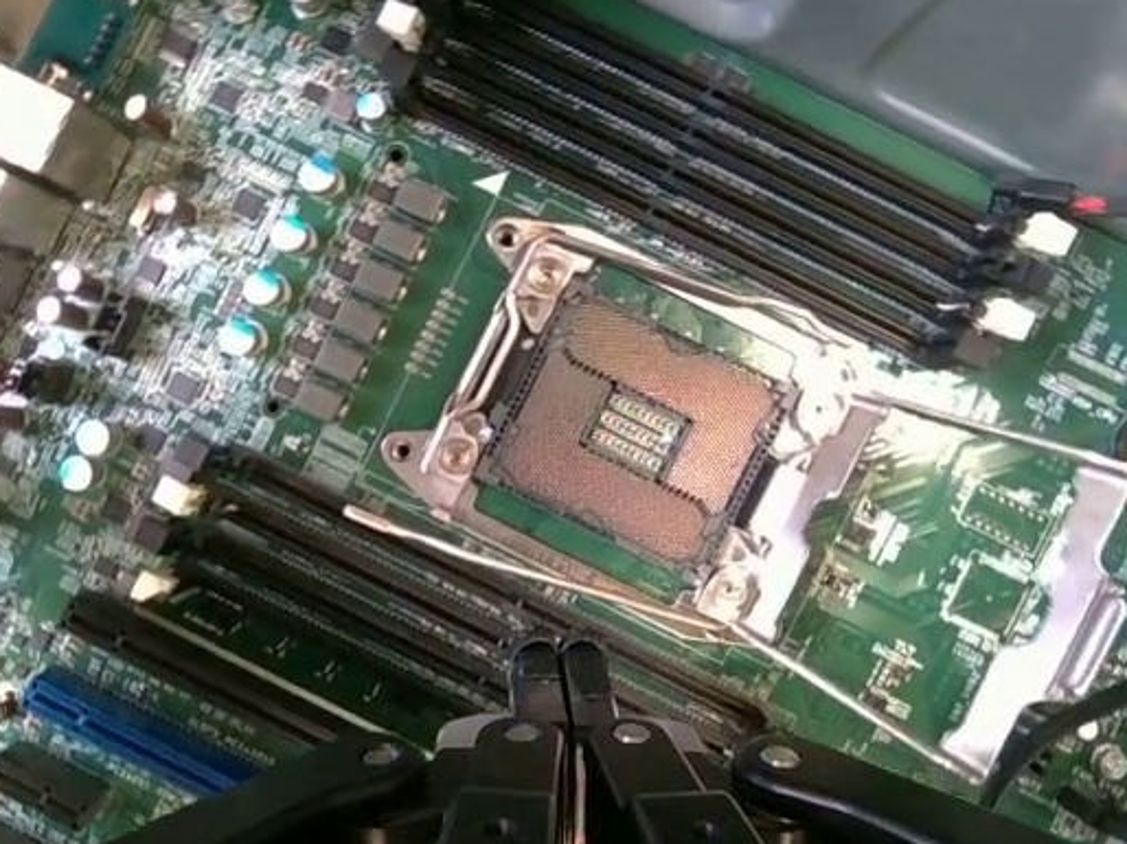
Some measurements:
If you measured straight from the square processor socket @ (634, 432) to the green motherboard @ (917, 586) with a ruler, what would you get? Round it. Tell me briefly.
approx 3 in

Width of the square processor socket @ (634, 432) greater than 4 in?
No.

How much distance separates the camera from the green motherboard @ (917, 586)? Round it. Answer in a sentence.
Its depth is about 8 in.

